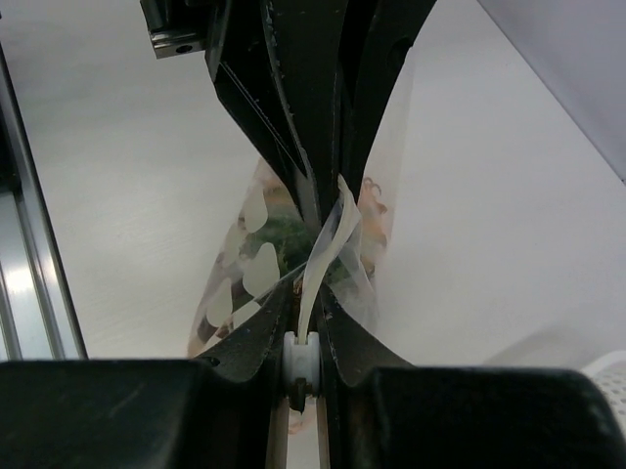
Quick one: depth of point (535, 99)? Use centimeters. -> It's about 58.5 centimeters away.
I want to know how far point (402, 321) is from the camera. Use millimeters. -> Somewhere near 394 millimeters.
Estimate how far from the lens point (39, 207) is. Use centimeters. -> Roughly 36.4 centimeters from the viewpoint.
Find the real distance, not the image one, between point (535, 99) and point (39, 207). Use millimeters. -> Close to 671 millimeters.
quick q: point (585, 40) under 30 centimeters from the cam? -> nope
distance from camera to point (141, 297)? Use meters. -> I'd estimate 0.351 meters.
